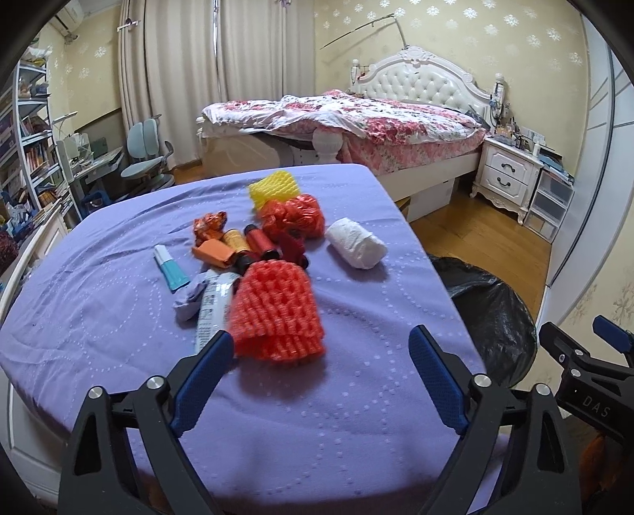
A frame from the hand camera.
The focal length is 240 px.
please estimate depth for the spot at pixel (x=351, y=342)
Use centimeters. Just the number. 17.9
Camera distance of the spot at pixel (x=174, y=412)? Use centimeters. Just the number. 5.7
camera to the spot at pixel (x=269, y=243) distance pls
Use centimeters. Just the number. 24.9
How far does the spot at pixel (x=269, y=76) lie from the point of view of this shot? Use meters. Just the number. 2.303
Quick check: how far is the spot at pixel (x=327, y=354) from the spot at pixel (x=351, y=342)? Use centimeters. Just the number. 2.1
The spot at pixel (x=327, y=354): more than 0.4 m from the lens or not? no
